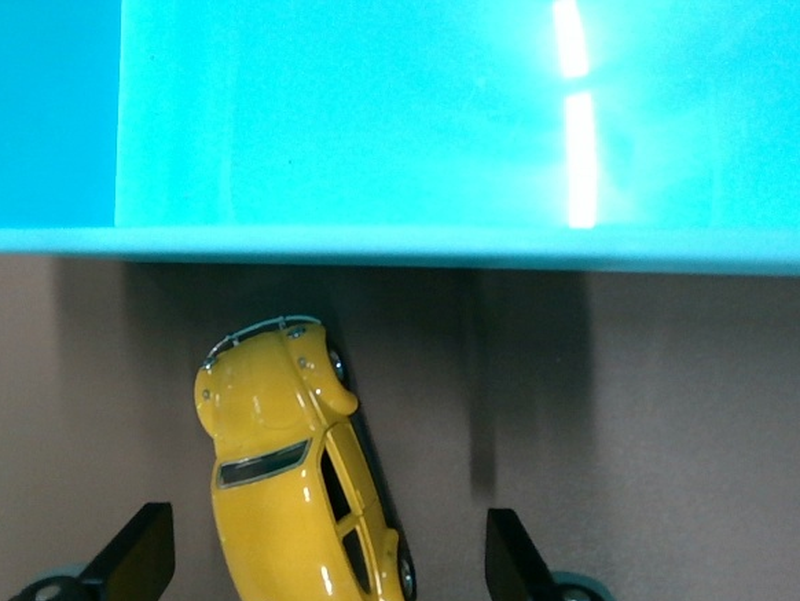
The straight-line distance between the gripper tips and the yellow beetle car at pixel (x=293, y=483) is 27mm.
In the gripper's frame, the turquoise bin at pixel (x=333, y=136) sits relative to its pointing line, up or down, at 126mm up.
Measured along the approach axis, the fingertips are short of the turquoise bin at pixel (x=333, y=136) by 22mm.
